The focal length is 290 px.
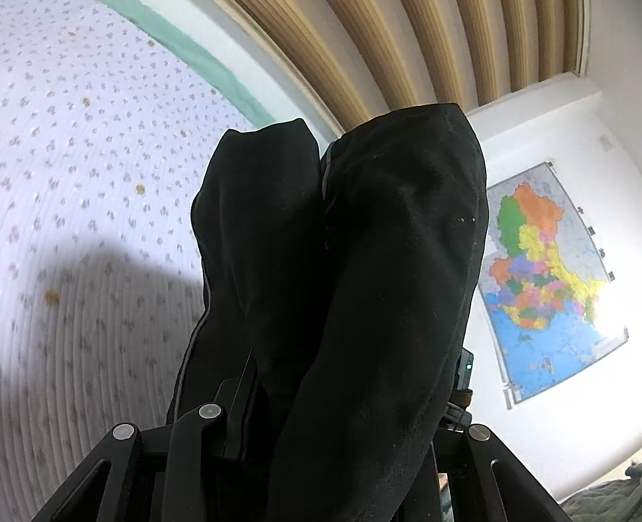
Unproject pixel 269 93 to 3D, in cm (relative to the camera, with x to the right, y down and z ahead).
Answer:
(-16.7, -57.0, 87.6)

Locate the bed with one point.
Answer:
(50,191)

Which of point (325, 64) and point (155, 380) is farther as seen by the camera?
point (325, 64)

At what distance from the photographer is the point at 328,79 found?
87.7cm

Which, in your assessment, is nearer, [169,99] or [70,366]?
[70,366]

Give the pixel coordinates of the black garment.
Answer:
(358, 296)

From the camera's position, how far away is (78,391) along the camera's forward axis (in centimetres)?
20.4

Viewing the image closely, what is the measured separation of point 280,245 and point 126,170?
0.461 metres

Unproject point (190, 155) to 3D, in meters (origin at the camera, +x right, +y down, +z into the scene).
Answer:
(-0.273, -0.230, 0.558)

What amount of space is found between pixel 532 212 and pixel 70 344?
63.21 inches

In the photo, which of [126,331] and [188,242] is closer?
[126,331]

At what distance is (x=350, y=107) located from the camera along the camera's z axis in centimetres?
100.6

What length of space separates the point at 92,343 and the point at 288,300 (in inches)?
11.91

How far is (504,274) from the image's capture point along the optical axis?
3.699ft

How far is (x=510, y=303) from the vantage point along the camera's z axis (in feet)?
3.544

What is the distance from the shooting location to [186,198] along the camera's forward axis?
0.517 meters

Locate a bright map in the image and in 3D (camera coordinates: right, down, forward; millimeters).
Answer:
(544, 277), at (1004, 55, 1043)

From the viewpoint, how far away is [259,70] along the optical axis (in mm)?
785

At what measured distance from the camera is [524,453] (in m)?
0.822

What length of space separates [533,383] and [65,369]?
1.429 meters
